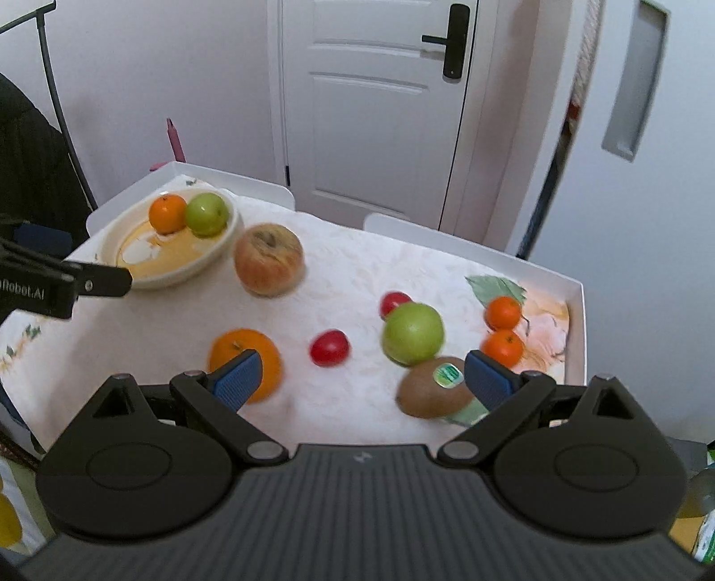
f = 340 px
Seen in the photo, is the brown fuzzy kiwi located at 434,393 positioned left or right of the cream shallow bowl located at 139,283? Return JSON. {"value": "right"}
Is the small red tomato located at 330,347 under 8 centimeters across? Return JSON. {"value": true}
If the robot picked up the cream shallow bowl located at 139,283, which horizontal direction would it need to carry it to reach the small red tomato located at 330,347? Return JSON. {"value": "right"}
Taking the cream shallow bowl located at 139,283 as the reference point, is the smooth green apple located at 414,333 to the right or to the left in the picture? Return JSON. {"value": "right"}
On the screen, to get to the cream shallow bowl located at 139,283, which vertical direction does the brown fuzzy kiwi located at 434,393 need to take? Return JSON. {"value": "up"}
